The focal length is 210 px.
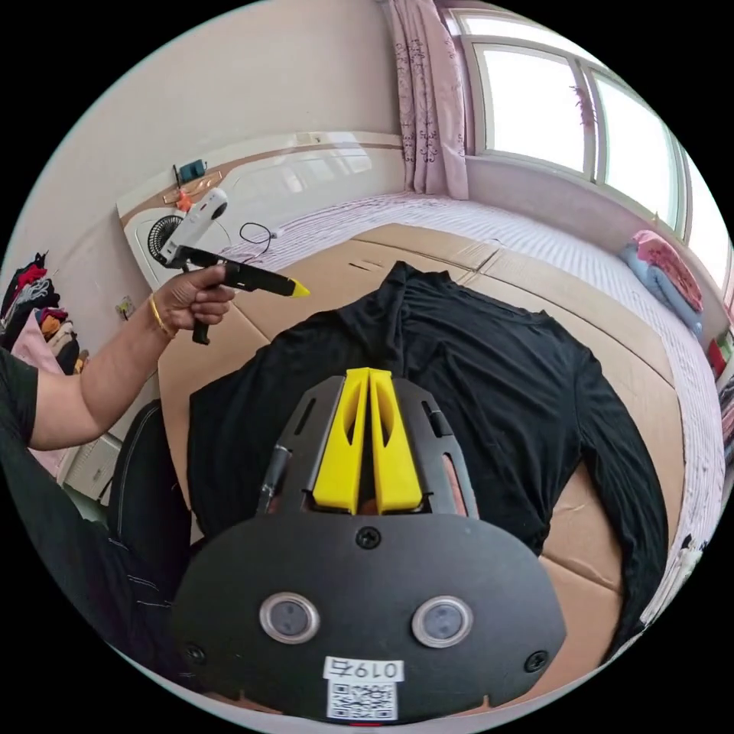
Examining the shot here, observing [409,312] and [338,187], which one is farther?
[338,187]

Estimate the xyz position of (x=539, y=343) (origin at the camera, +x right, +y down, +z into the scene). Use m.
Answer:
(0.323, -0.055, 0.327)

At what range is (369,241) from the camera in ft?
2.439

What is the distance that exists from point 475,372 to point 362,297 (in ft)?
0.930

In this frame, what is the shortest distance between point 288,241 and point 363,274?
2.039 feet

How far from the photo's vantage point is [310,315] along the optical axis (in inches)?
17.70

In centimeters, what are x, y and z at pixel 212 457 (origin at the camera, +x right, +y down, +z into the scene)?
(-23.0, 12.6, 25.4)

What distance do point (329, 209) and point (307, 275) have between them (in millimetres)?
991

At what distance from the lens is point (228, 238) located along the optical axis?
0.880 meters

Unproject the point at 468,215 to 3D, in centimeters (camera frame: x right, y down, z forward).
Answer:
(62.5, -97.5, 104.3)

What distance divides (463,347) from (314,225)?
116.8 cm

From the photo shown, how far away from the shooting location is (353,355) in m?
0.345

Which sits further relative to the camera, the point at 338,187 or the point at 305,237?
the point at 338,187

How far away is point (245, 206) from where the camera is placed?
85.0cm

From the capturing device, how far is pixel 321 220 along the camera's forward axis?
3.586ft

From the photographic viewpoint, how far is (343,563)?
3.8cm

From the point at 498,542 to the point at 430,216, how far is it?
1.406m

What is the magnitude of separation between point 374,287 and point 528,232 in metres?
1.160

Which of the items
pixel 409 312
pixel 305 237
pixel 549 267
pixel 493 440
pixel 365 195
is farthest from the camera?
pixel 365 195

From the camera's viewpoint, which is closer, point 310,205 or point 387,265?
point 387,265

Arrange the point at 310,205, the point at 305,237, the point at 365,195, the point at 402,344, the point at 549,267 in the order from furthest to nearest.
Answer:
the point at 365,195
the point at 310,205
the point at 305,237
the point at 549,267
the point at 402,344

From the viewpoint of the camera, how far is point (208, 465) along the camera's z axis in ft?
0.811

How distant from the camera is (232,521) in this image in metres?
0.199
